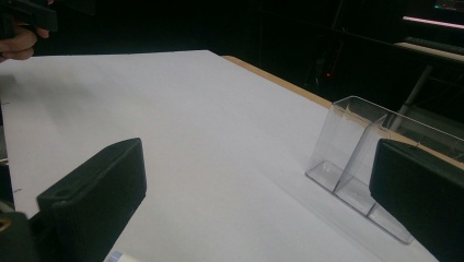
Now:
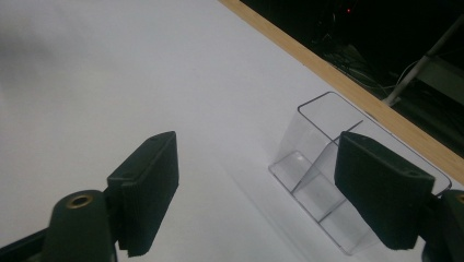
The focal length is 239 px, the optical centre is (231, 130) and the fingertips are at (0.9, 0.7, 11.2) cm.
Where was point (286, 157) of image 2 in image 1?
[319, 165]
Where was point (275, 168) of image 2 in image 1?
[311, 174]
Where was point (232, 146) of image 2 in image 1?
[266, 158]
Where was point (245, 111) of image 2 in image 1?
[271, 133]
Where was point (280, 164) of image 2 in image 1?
[315, 170]
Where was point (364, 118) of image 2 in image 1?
[389, 113]
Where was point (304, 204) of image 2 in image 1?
[348, 201]
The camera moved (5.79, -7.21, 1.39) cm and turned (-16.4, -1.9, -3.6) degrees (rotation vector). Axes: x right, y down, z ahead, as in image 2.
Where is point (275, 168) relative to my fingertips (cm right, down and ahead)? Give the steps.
In image 1: (311, 174)
Lens distortion: small
Corrected for the turn = (311, 174) rotated by (16.4, 1.9, 3.6) degrees = (318, 110)
Disparity in y = 110 − 168 = -58 px
Pixels from centre = 110 − 130 = -20 px
Depth = (focal length × move down − pixels from centre × move ahead) ÷ disparity = (239 × (-7.21) − (-20) × 1.39) ÷ (-58) = (-1723.19 − (-27.8)) ÷ (-58) = -1695.39 ÷ (-58) = 29.2 cm
Right of the camera = (x − centre x) × depth ÷ focal length = (275 − 231) × 29.2 ÷ 239 = 5.4 cm
Down from the camera = (y − centre y) × depth ÷ focal length = (168 − 130) × 29.2 ÷ 239 = 4.6 cm
From the fingertips = (right, down, depth) − fingertips = (5.4, 4.6, 29.2) − (0.9, 0.7, 11.2) = (4.5, 3.9, 18.0) cm
Between the fingers? no
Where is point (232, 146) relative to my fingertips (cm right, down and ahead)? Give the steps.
In image 1: (266, 158)
Lens distortion: small
Corrected for the turn = (266, 158) rotated by (16.4, 1.9, 3.6) degrees = (275, 92)
Disparity in y = 92 − 146 = -54 px
Pixels from centre = 92 − 130 = -38 px
Depth = (focal length × move down − pixels from centre × move ahead) ÷ disparity = (239 × (-7.21) − (-38) × 1.39) ÷ (-54) = (-1723.19 − (-52.82)) ÷ (-54) = -1670.37 ÷ (-54) = 30.9 cm
Right of the camera = (x − centre x) × depth ÷ focal length = (232 − 231) × 30.9 ÷ 239 = 0.1 cm
Down from the camera = (y − centre y) × depth ÷ focal length = (146 − 130) × 30.9 ÷ 239 = 2.1 cm
From the fingertips = (right, down, depth) − fingertips = (0.1, 2.1, 30.9) − (0.9, 0.7, 11.2) = (-0.8, 1.4, 19.7) cm
Between the fingers? no
